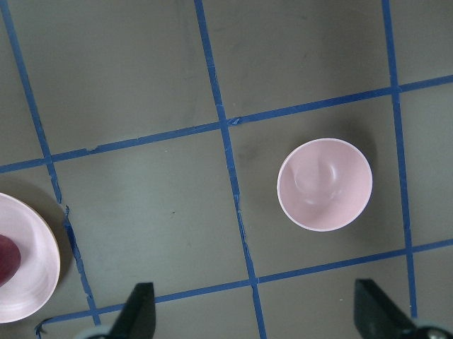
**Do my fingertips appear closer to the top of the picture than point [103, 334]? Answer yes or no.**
Yes.

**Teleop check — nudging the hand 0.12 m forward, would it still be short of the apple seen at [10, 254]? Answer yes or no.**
yes

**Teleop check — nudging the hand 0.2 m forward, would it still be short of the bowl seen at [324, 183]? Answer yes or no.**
yes

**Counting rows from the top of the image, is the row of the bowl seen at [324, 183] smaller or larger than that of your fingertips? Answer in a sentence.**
The row number is smaller for the bowl seen at [324, 183].

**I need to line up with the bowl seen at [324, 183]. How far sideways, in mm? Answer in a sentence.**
The side-to-side move that centers the gripper on the bowl seen at [324, 183] is 120 mm to the right.

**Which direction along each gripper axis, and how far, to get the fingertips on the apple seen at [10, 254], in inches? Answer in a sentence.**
It's 12.2 in to the left, 3.4 in down and 10.7 in forward.

